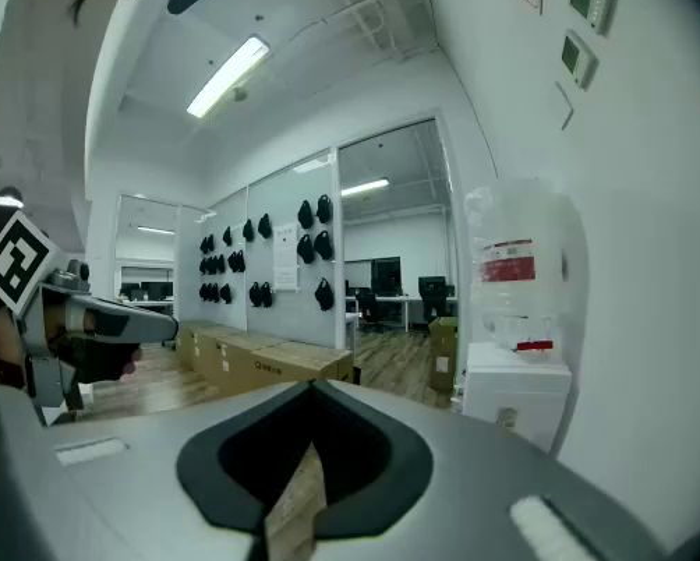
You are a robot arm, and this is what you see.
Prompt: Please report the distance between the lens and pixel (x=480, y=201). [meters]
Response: It's 0.535 meters away.

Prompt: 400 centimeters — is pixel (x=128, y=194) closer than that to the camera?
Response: Yes

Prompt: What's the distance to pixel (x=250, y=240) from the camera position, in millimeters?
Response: 2277 millimeters from the camera.

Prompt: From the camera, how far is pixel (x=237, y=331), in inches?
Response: Roughly 86.6 inches from the viewpoint.

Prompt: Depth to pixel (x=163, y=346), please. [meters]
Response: It's 2.697 meters away.

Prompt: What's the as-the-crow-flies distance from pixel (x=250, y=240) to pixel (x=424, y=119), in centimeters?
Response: ~214.4 centimeters

